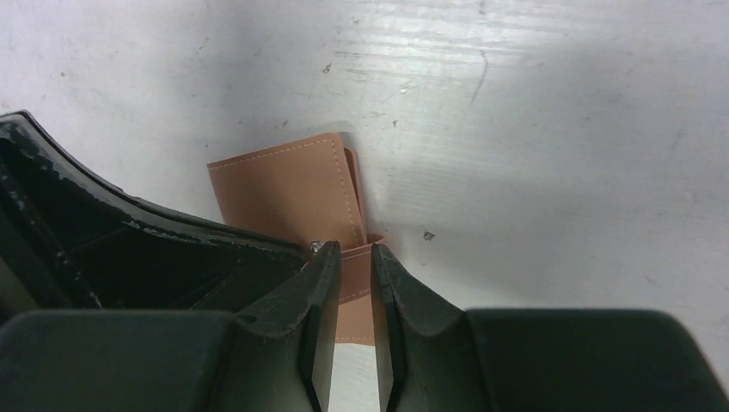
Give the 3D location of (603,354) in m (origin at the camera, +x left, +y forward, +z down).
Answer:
(-0.020, 0.031, 0.013)

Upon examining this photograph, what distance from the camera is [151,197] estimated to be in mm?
230

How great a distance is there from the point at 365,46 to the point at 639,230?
0.417 feet

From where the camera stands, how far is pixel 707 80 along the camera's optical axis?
0.117m

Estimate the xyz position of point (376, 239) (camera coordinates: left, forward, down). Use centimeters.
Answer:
(-0.7, 17.8, 1.6)

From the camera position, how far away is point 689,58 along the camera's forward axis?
11.7 cm

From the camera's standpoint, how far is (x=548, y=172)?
0.467 feet

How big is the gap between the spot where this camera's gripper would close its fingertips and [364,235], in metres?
0.025

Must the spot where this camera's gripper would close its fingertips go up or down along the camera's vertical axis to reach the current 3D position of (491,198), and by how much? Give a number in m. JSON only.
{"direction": "up", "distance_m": 0.021}

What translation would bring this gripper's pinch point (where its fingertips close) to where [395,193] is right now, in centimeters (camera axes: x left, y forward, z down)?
(-1.8, 1.9, -2.4)

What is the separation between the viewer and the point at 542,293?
157 millimetres

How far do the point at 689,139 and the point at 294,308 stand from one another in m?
0.139

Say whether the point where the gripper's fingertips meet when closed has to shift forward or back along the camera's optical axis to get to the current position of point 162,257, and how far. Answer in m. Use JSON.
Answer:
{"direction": "back", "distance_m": 0.024}

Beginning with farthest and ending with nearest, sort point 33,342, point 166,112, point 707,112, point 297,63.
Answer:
point 166,112
point 297,63
point 707,112
point 33,342

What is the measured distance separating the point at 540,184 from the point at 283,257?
4.36 inches

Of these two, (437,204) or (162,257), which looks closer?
(162,257)

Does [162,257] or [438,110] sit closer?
[162,257]

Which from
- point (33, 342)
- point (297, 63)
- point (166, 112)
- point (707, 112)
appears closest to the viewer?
point (33, 342)

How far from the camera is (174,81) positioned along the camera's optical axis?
197 millimetres

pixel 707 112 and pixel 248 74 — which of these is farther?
pixel 248 74

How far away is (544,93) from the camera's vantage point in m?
0.135

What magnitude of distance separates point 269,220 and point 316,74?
0.235 ft

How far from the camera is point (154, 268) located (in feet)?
0.405

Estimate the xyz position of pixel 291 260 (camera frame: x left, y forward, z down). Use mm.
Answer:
(32, 170, 25)

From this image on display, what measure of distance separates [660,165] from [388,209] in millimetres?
103

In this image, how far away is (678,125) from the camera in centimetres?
12.3

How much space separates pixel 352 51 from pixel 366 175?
2.12 inches
